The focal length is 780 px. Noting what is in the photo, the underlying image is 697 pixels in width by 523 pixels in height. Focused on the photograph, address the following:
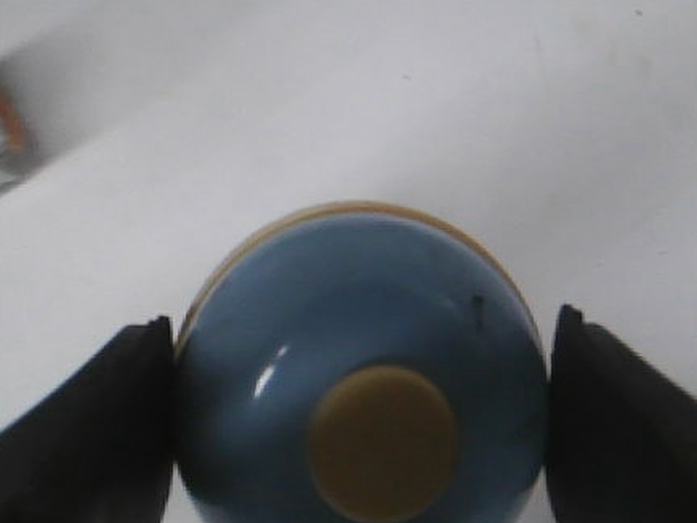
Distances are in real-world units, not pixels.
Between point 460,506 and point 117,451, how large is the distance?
0.045 m

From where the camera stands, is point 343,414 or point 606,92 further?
point 606,92

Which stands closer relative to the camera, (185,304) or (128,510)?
(128,510)

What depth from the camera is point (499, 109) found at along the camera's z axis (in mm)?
249

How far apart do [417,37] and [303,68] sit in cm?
3.9

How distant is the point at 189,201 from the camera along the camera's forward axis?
0.240m

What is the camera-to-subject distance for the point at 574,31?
0.254 m

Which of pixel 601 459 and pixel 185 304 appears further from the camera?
pixel 185 304

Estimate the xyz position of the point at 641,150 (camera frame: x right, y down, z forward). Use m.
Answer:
(0.094, -0.036, 0.249)

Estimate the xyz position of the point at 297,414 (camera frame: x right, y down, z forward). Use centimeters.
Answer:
(-0.7, 2.0, 10.3)

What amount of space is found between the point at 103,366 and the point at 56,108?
6.34 inches

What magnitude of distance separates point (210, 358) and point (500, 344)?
0.133ft

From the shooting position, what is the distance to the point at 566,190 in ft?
0.806

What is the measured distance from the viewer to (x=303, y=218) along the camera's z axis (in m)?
0.123

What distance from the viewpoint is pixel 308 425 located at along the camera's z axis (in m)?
0.103

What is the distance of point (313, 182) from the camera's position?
0.242 m

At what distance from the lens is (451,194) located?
244 mm

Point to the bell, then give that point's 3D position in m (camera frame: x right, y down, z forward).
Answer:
[364,416], at (0.002, 0.019, 0.101)
